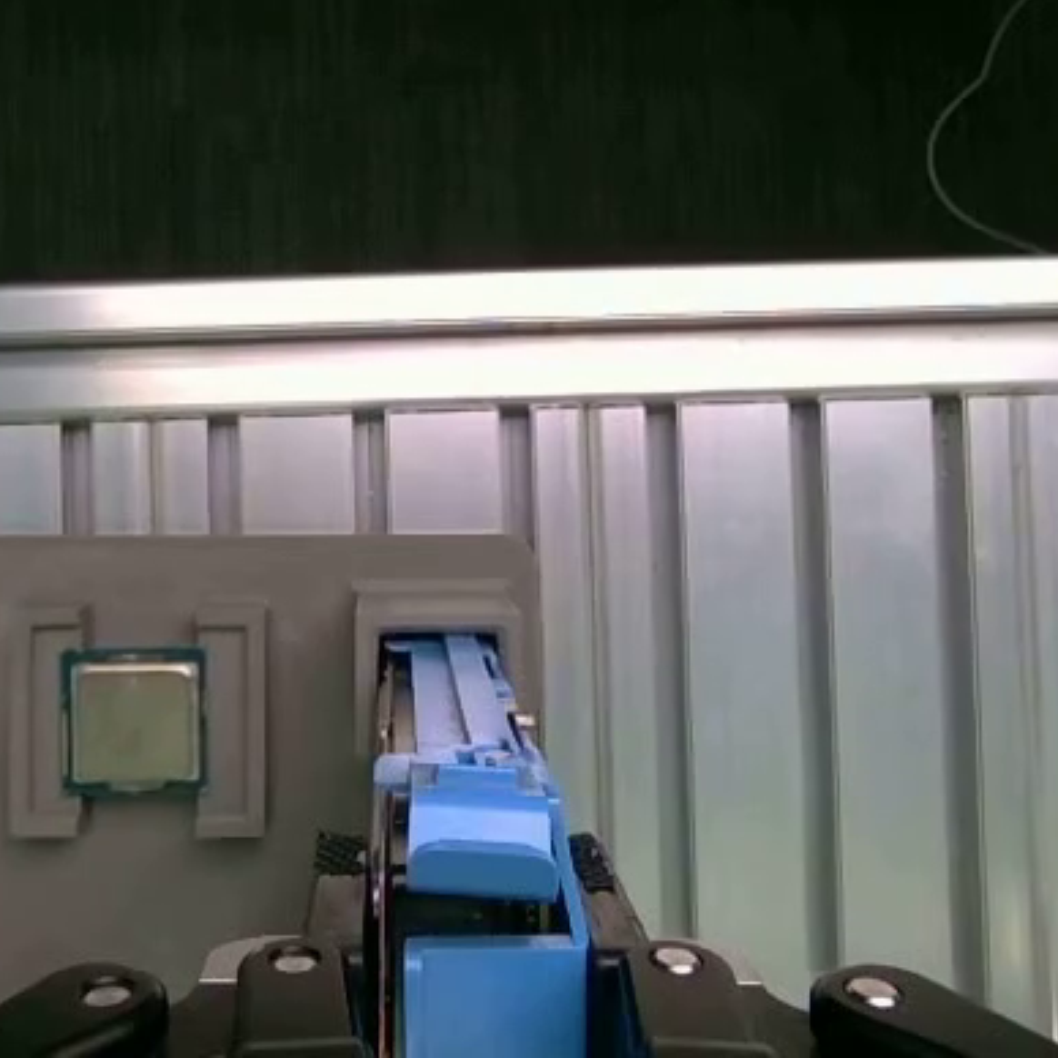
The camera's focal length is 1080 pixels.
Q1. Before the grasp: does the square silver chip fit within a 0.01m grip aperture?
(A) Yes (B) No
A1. B

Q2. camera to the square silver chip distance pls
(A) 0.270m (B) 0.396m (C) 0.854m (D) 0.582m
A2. A

